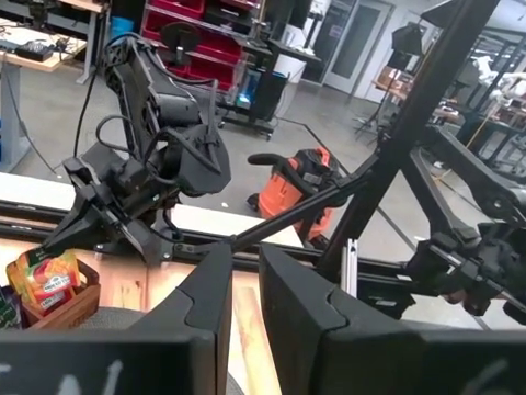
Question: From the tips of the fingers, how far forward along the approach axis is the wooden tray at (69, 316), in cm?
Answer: Approx. 25.4cm.

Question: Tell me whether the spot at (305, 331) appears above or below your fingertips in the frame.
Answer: In the frame, the spot at (305, 331) is below the fingertips.

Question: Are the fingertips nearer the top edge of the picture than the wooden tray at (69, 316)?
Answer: Yes.

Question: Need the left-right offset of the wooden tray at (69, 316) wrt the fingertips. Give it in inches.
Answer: 7.3in to the left, approximately.

